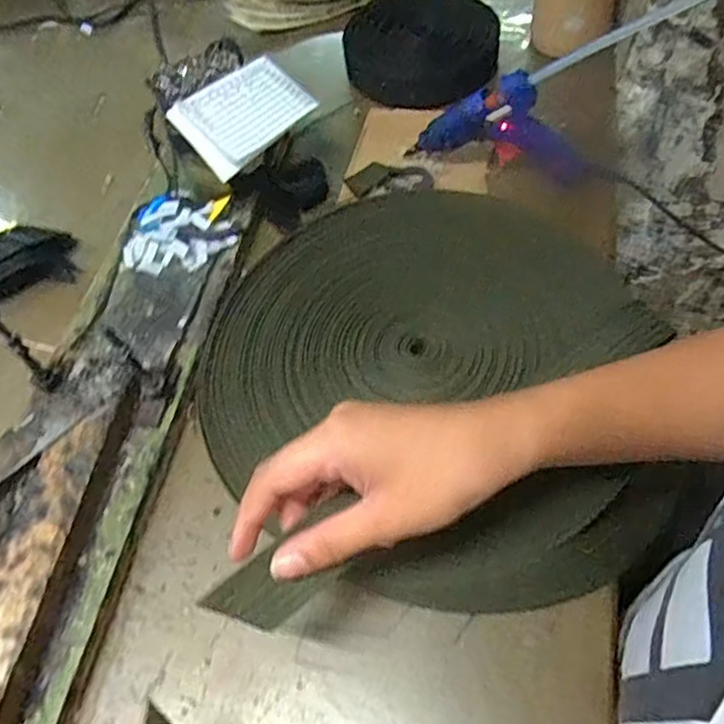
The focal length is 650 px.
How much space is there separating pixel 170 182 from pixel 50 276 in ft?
0.41

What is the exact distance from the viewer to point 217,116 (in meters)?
0.46

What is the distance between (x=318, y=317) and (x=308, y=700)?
0.23m

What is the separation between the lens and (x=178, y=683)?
0.37 metres

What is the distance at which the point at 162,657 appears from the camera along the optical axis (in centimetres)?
38.1

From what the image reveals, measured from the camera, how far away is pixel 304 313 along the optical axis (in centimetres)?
45.7

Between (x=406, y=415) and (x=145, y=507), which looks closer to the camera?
(x=406, y=415)

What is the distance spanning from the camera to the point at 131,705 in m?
0.37

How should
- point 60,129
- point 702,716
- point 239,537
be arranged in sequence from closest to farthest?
1. point 702,716
2. point 239,537
3. point 60,129

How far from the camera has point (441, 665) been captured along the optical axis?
359 mm

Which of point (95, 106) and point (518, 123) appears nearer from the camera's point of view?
point (518, 123)

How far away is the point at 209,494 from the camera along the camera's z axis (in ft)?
1.40

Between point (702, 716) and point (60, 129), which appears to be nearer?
point (702, 716)

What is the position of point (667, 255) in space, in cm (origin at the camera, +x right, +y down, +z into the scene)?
(30.0, -10.5, 63.4)

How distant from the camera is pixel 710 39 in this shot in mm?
445

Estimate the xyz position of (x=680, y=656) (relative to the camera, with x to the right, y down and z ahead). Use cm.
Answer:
(12.9, 11.8, 27.2)

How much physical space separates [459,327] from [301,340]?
107mm

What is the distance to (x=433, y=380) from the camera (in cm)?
41.3

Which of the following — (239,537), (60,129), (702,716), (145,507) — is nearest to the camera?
(702,716)

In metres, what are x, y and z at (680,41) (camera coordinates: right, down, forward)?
(0.238, -0.240, 0.470)

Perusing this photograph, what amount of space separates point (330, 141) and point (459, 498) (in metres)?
0.40

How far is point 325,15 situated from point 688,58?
41.3 centimetres

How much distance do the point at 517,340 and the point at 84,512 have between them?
0.28m
